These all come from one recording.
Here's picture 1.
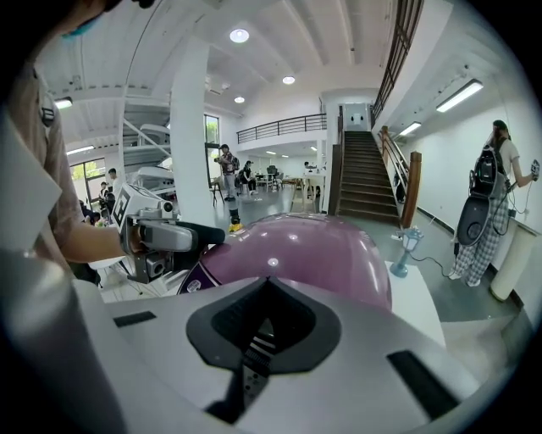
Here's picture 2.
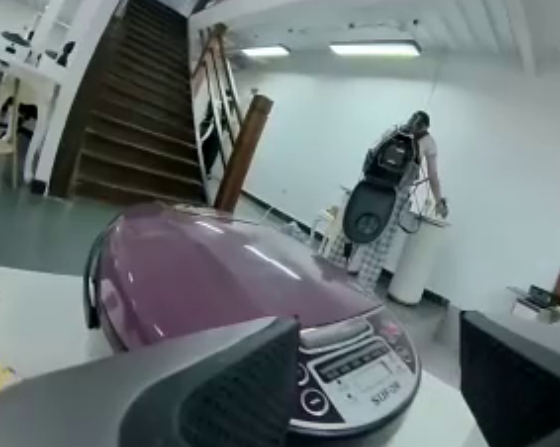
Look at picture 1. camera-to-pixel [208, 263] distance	16 cm
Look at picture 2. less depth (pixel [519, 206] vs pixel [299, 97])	pixel [519, 206]
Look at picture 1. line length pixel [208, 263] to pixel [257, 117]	846 cm
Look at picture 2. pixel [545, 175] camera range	181 cm
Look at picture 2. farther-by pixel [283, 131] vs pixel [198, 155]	106 cm
